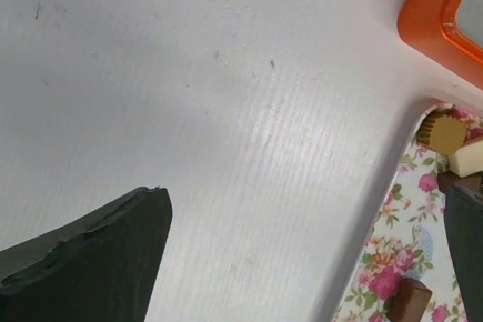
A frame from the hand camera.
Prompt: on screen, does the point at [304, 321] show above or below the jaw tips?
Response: Below

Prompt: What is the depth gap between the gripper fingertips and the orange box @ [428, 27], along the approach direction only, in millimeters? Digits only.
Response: 156

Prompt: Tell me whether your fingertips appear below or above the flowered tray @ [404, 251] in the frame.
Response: Above

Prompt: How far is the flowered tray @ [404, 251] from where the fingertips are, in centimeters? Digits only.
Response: 22.5

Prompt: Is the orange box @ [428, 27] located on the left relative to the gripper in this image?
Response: No

